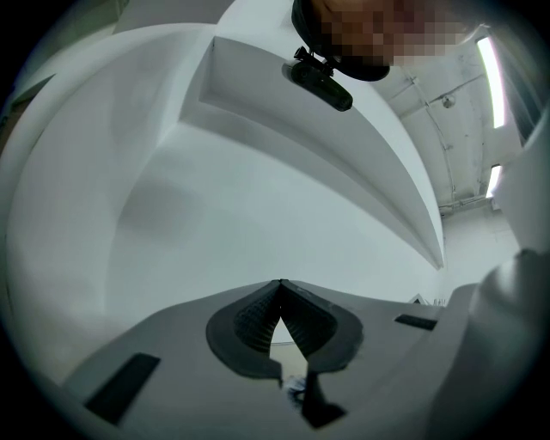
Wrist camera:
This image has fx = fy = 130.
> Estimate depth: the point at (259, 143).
Roughly 28.3 centimetres.
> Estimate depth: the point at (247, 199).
Roughly 25.1 centimetres.
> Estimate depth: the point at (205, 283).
Roughly 19.9 centimetres.
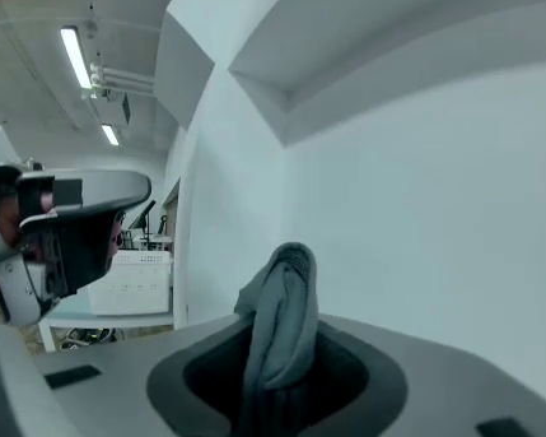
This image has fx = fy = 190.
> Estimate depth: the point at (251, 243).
Roughly 39.0 centimetres.
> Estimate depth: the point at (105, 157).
Roughly 400.0 centimetres.
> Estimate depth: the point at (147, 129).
Roughly 352.7 centimetres.
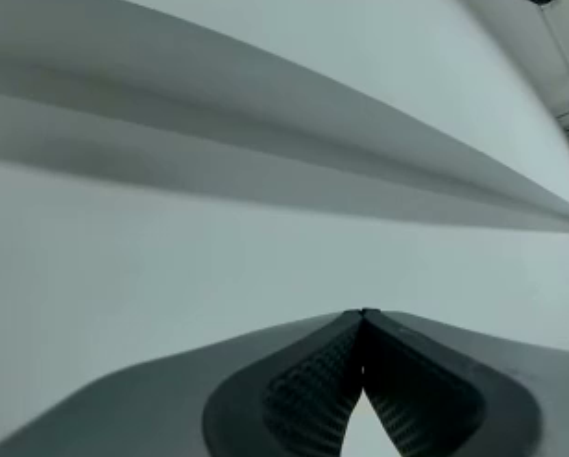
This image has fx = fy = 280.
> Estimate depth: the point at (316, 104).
Roughly 41.0 centimetres.
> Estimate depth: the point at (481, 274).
Roughly 69.1 centimetres.
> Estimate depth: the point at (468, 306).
Roughly 62.7 centimetres.
